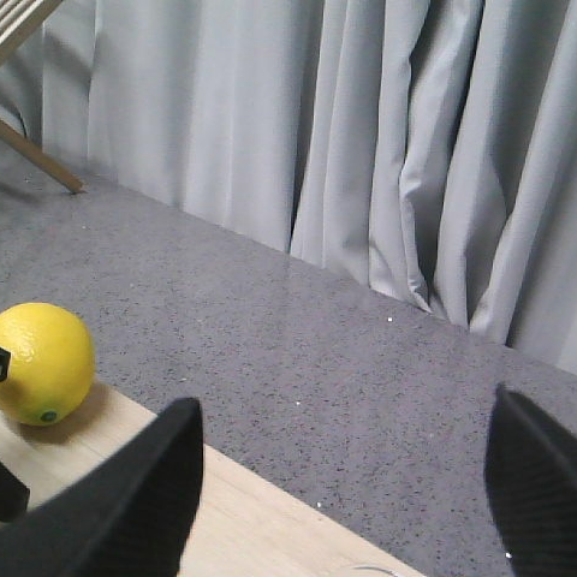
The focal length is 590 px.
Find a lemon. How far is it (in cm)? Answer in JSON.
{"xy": [46, 339], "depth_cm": 35.7}
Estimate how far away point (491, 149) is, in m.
0.549
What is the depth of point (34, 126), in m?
0.932
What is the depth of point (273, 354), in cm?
52.6
